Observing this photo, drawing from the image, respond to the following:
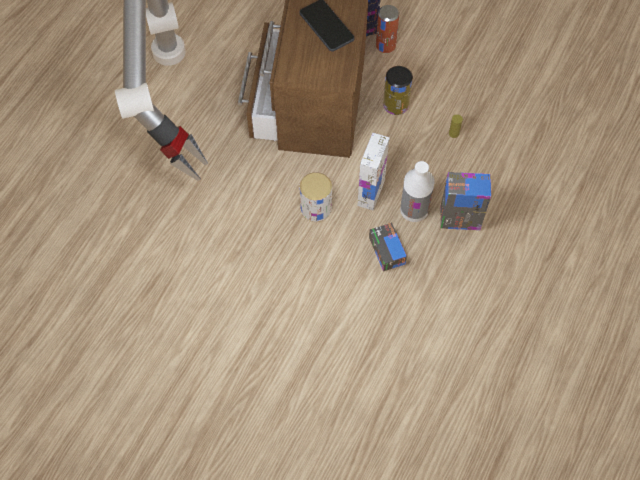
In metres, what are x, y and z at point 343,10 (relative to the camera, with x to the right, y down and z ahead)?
(0.055, -0.534, 2.171)

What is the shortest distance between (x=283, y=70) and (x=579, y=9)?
3.011ft

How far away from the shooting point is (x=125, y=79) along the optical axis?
6.719 ft

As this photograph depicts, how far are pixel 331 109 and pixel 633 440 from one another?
0.97 meters

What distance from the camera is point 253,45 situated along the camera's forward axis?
2458 mm

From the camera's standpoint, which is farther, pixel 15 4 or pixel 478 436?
pixel 15 4

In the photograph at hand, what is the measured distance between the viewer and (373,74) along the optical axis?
2.41m

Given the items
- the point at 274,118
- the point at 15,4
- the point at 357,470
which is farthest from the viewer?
the point at 15,4

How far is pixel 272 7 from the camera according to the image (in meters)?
2.52

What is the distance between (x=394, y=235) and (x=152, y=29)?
0.79 metres

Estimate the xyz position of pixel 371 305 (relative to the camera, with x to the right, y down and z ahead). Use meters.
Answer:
(0.117, 0.148, 2.116)

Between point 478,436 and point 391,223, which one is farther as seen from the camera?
point 391,223

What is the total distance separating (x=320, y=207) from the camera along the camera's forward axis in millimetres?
2154

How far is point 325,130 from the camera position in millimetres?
2205

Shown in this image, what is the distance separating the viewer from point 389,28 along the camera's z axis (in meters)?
2.35

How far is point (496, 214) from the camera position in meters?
2.22

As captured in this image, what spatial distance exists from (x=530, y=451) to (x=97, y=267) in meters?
1.05
